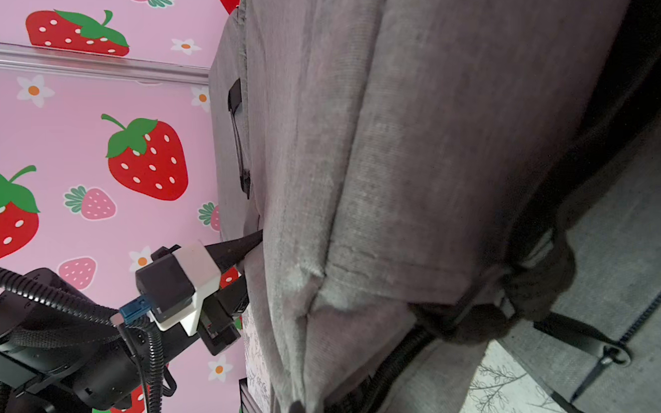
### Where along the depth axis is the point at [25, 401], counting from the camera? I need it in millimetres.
Roughly 241 millimetres.

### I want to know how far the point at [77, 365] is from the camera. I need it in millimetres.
Roughly 245 millimetres.

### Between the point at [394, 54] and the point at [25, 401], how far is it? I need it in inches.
Roughly 13.7 inches.

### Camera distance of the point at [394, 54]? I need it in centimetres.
Roughly 7.6 centimetres.

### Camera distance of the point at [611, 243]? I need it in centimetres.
Roughly 12.8 centimetres.

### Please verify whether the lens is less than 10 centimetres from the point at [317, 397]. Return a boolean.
True

